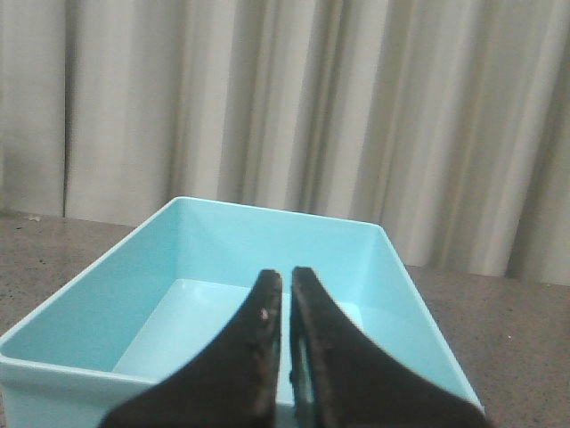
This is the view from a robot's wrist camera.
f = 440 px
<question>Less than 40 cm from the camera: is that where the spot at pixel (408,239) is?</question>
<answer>Nope.</answer>
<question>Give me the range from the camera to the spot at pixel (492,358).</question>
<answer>Roughly 47.4 cm.</answer>
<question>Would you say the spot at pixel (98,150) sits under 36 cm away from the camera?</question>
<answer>Nope.</answer>
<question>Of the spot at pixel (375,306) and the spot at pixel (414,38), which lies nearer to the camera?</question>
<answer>The spot at pixel (375,306).</answer>
